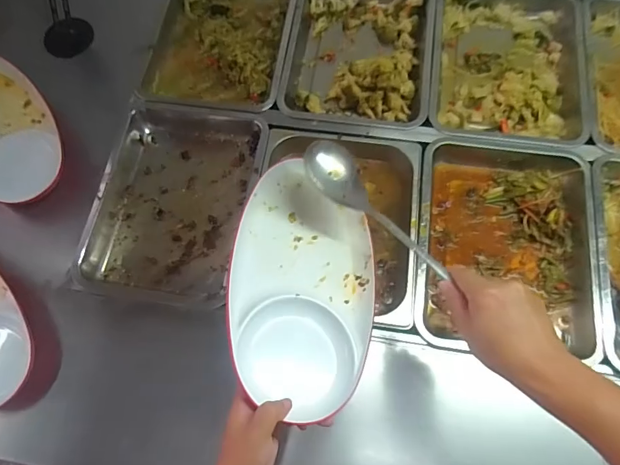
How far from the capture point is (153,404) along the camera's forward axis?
0.629 m

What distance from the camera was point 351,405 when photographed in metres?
0.982

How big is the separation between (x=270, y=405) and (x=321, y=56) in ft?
2.252

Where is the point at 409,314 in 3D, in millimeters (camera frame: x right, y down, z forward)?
(142, 120, 616)

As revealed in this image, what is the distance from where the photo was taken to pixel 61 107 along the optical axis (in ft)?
2.457

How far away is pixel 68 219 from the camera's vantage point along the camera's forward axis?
0.699 metres

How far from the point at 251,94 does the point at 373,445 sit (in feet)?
2.615

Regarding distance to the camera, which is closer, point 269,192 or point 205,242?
point 269,192

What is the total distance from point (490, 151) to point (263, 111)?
15.69 inches

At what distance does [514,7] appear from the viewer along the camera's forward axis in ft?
2.948

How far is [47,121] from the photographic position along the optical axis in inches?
29.23

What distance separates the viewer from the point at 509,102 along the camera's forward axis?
777mm

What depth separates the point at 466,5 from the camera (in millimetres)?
890

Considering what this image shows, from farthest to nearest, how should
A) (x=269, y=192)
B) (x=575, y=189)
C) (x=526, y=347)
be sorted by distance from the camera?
(x=575, y=189) > (x=269, y=192) > (x=526, y=347)

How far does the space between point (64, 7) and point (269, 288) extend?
2.295 feet

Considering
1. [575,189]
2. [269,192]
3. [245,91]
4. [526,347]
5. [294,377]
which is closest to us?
[526,347]

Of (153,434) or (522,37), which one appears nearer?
(153,434)

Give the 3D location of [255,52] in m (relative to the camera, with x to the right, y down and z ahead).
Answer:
(-0.106, -0.338, 0.827)

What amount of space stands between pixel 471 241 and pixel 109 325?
0.593 metres

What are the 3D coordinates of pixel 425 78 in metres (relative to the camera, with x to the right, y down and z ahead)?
(0.200, -0.270, 0.789)

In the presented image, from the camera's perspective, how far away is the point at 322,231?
1.922 ft

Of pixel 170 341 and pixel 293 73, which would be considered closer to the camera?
pixel 170 341

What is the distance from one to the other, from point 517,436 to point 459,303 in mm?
332
